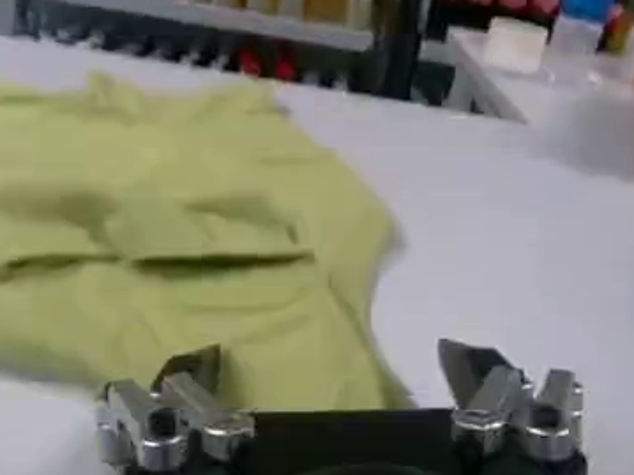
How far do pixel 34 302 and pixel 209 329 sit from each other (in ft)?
0.243

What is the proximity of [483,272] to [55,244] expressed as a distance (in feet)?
0.744

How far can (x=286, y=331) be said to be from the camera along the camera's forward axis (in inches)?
10.17

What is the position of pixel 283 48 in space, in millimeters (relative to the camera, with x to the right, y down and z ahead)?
(-83, -470, 1458)

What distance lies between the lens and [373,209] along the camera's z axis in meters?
0.368

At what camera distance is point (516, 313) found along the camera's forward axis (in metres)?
0.301

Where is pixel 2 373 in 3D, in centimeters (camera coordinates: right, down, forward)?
(-11.5, 5.0, 21.3)

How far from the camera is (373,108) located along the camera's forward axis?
1.879 ft

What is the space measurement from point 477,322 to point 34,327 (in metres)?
0.200

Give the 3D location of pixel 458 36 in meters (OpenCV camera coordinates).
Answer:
(0.258, -0.366, 1.061)

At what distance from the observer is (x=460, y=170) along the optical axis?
0.467 m

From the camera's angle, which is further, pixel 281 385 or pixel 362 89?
pixel 362 89

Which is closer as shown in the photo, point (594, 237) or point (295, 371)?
point (295, 371)

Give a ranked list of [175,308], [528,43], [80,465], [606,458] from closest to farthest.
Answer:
[80,465] → [606,458] → [175,308] → [528,43]

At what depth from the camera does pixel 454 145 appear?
20.36 inches

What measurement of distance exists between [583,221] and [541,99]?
1.200 ft

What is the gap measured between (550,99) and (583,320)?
0.510 m

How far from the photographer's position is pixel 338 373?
0.239m

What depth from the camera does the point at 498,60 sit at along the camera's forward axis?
36.28 inches

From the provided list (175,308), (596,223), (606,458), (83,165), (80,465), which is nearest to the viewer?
(80,465)

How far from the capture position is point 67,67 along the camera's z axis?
0.534 meters

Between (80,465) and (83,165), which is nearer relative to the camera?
(80,465)

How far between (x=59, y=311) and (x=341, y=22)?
3.776ft
